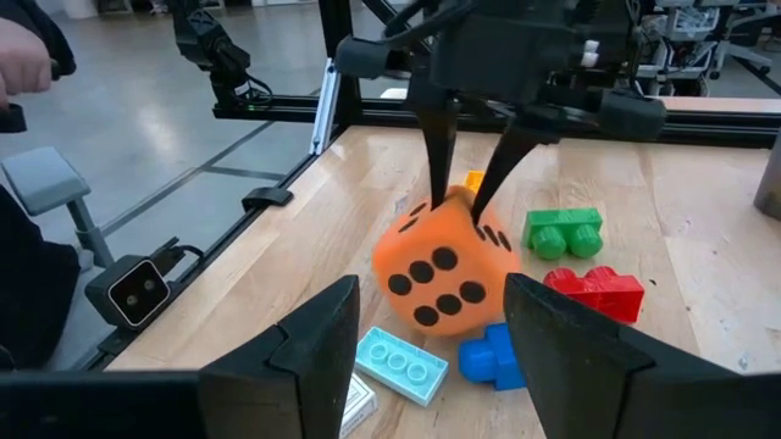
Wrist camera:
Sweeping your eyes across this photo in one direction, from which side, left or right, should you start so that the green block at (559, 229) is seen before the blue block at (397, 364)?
right
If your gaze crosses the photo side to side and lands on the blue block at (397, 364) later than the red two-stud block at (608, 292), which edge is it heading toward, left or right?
left
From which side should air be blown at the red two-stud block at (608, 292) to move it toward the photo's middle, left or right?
right
